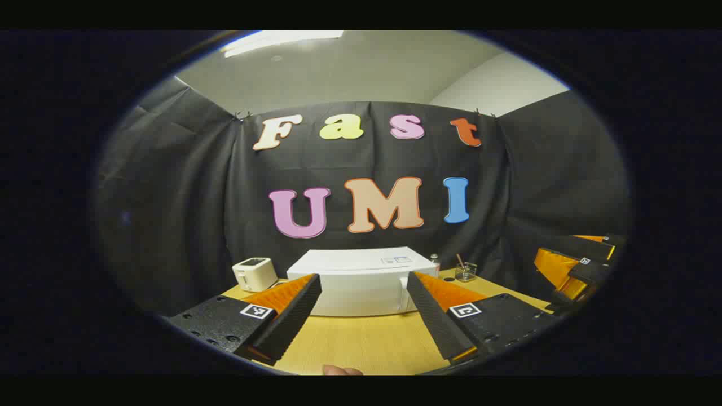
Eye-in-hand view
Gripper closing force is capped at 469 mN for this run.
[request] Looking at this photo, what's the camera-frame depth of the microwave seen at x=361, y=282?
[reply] roughly 447 mm
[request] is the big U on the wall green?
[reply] No, the big U is pinkish-purple.
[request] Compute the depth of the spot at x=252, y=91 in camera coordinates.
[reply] roughly 1155 mm
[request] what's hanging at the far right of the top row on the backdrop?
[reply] a red-orange letter t
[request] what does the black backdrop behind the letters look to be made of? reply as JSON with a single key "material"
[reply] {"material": "fabric"}
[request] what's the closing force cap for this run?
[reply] 469 mN
